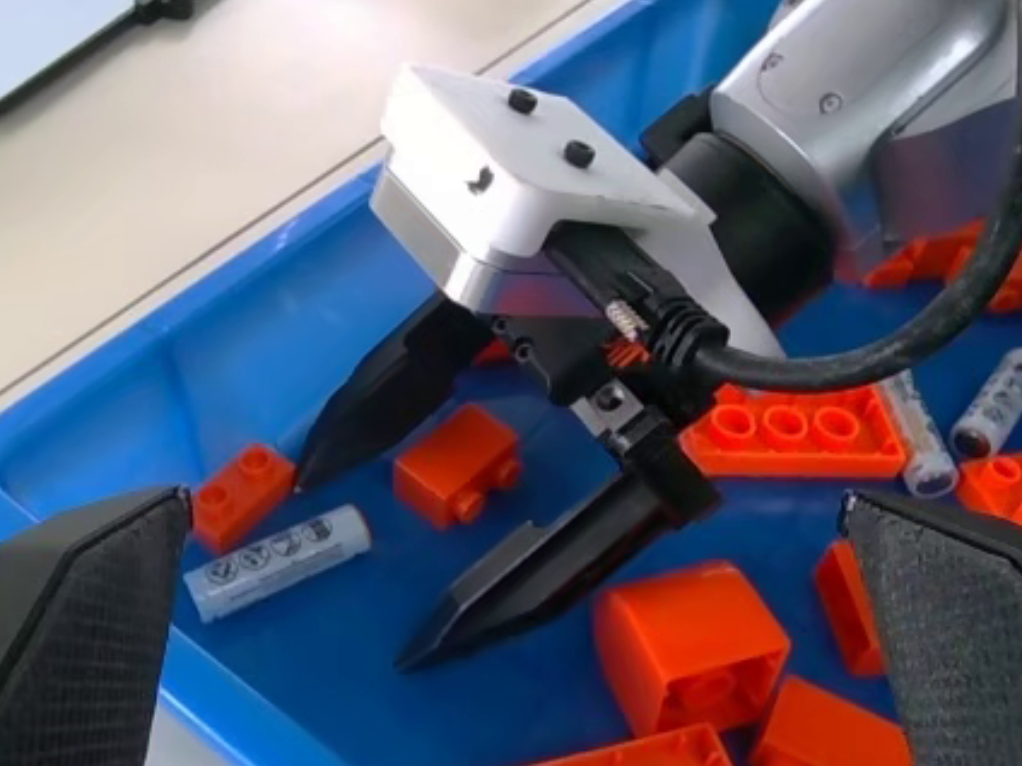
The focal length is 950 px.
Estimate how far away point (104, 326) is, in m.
0.294
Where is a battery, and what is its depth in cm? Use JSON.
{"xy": [268, 564], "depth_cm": 23.2}
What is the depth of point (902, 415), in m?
0.262
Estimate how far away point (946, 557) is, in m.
0.082
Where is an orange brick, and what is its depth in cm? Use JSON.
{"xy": [690, 646], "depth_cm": 19.8}
